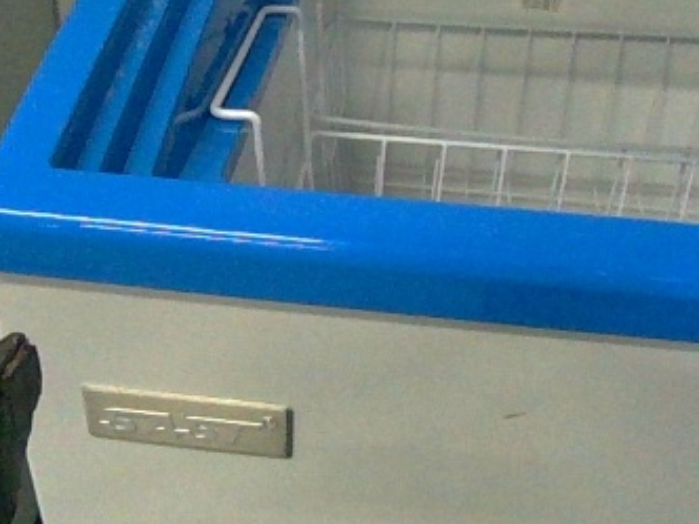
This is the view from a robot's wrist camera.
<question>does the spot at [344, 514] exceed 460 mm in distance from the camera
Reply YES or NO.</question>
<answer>NO.</answer>
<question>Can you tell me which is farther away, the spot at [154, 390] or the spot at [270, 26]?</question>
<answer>It would be the spot at [270, 26].</answer>
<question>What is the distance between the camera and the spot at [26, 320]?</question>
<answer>The camera is 266 mm from the spot at [26, 320].</answer>
